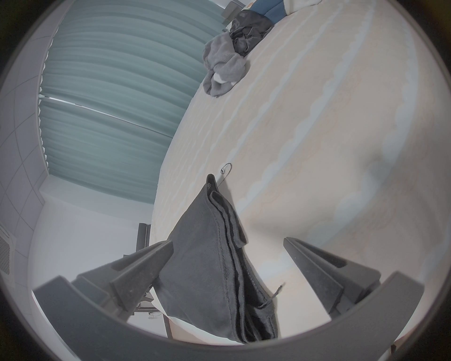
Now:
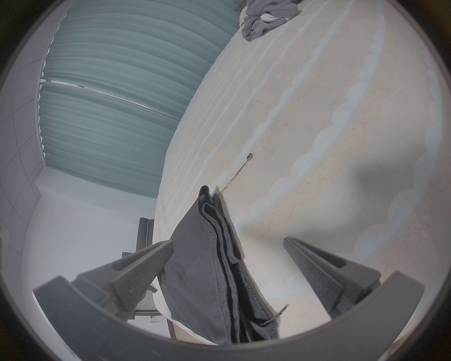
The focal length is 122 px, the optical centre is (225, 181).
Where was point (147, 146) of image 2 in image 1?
[143, 159]
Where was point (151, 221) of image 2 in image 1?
[149, 226]
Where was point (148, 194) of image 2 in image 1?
[146, 201]
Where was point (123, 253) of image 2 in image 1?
[124, 255]
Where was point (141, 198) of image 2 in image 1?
[139, 204]
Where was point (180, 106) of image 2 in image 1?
[170, 123]
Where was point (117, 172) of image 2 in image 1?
[116, 181]
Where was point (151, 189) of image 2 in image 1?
[148, 196]
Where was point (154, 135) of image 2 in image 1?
[148, 150]
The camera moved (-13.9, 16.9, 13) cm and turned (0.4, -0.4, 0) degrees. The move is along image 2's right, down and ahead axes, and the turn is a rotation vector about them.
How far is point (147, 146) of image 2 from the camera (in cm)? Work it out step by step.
In image 1: (143, 159)
Lens distortion: too large to triangulate
Estimated depth ≈ 149.9 cm
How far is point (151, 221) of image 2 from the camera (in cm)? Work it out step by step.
In image 1: (149, 226)
Lens distortion: too large to triangulate
Estimated depth ≈ 193.6 cm
